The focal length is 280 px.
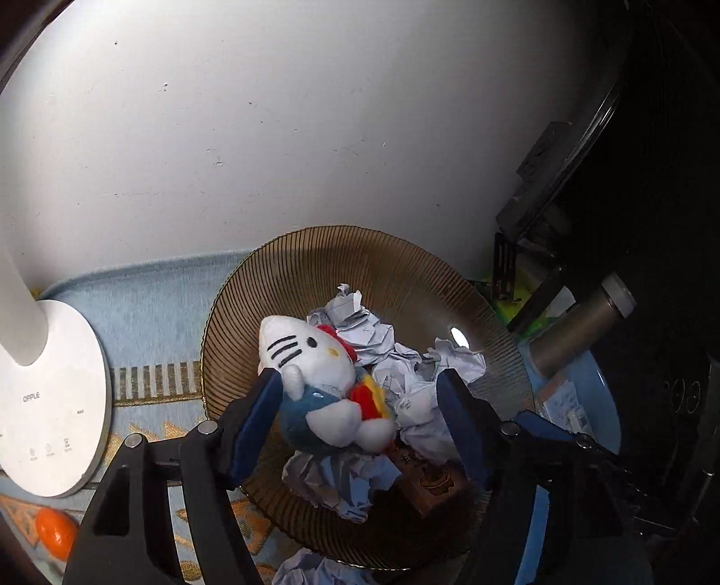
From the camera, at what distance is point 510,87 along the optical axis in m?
0.170

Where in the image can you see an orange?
(54, 533)

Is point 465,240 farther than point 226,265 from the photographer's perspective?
Yes

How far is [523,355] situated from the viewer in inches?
14.98

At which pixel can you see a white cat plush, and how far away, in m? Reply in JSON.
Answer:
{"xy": [324, 383], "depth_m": 0.125}

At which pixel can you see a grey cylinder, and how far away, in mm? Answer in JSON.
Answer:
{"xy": [580, 328], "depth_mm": 308}

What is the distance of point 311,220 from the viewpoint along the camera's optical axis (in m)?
0.232

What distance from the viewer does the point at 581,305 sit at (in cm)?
31.3

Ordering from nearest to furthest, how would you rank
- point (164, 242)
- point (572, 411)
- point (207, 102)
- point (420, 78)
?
1. point (207, 102)
2. point (420, 78)
3. point (164, 242)
4. point (572, 411)

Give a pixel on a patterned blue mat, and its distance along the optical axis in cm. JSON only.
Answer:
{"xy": [149, 306], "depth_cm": 18.7}

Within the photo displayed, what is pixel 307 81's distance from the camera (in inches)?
5.21

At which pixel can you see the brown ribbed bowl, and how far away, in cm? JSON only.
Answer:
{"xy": [279, 279], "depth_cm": 22.0}

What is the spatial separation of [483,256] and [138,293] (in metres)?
0.454

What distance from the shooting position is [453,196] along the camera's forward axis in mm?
273

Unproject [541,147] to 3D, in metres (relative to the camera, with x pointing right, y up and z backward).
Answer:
(0.142, 0.117, -0.153)

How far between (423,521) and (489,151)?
331 mm

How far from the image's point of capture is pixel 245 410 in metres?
0.083

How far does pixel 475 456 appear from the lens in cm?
7.0

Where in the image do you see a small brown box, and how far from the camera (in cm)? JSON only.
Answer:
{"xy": [431, 485], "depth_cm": 15.6}

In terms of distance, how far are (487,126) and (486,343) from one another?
0.215 meters

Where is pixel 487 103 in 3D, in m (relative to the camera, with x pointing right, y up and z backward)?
(0.119, 0.178, -0.183)

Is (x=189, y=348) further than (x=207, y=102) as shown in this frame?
Yes

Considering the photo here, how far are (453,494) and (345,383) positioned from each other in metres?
0.122
